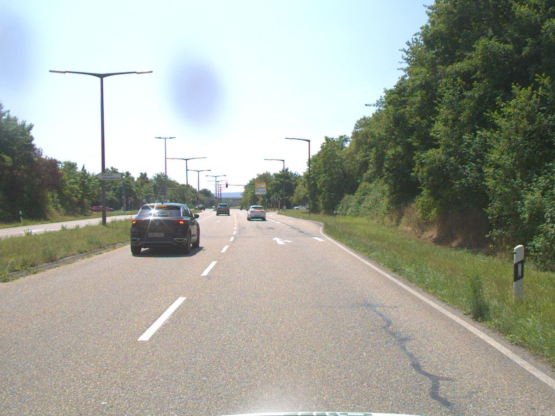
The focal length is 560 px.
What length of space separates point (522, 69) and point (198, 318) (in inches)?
622

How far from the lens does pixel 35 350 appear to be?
6.06 meters

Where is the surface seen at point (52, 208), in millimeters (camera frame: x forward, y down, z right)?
(68609, 95, -27132)

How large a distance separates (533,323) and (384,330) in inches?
67.8

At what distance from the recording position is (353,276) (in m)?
11.9

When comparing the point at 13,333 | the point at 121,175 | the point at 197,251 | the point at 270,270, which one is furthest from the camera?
the point at 121,175

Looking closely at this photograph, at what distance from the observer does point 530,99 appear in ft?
52.8

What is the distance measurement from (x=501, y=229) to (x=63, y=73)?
1054 inches

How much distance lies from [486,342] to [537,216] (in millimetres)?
10738

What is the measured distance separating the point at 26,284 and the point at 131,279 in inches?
76.3

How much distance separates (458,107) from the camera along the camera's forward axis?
20.0 m

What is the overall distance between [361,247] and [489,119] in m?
5.91

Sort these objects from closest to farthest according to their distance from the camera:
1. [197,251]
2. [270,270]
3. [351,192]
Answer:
[270,270] < [197,251] < [351,192]

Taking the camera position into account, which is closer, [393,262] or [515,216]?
[393,262]

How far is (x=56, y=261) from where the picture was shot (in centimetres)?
1456

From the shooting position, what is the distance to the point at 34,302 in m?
8.86

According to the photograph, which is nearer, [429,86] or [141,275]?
[141,275]

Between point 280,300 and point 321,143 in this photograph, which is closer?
point 280,300

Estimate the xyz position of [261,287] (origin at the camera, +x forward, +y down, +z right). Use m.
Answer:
(10.37, 1.40, -0.29)

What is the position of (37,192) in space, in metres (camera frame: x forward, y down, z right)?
(63.07, -1.66, -26.59)

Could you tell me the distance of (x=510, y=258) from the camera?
1640 cm

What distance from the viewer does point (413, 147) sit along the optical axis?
81.6ft

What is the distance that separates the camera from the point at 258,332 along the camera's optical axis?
671cm
